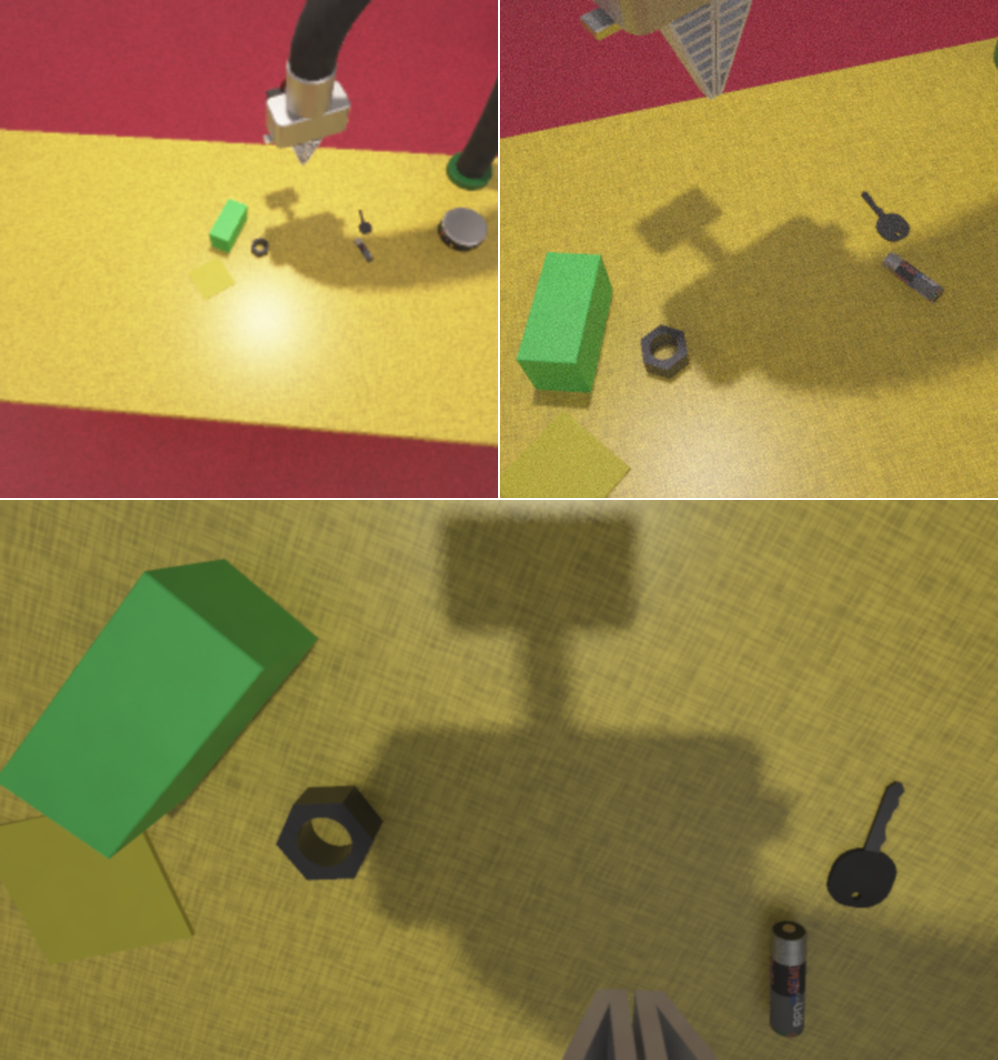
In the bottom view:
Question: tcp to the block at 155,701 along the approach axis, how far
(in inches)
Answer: 4.5 inches in the pointing direction.

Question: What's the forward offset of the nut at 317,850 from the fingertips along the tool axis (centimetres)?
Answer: 15.6 centimetres along the approach axis.

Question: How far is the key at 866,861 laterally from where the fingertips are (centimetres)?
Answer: 11.3 centimetres to the right, more or less.

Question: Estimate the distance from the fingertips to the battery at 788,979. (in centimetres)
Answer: About 21.2 centimetres from the battery at 788,979.

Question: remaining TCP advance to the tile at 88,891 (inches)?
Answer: The tile at 88,891: 6.2 inches.

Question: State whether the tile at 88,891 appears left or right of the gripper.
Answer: Should be left.

